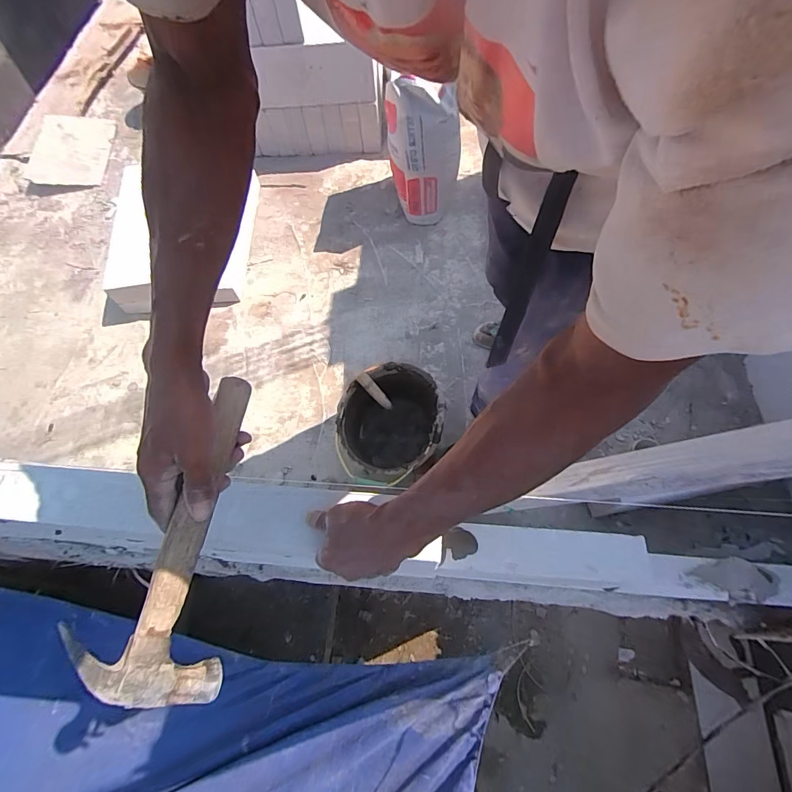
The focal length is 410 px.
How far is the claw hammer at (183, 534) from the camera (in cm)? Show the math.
Edges: (223, 378), (191, 705)
Real size parallel to the image plane ≈ 30.2 cm
Size in pixels = √((223 − 191)² + (705 − 378)²) = 329 px
Distance from the camera = focal length × real size ÷ size in pixels = 410 × 30.2 ÷ 329 = 37.6 cm
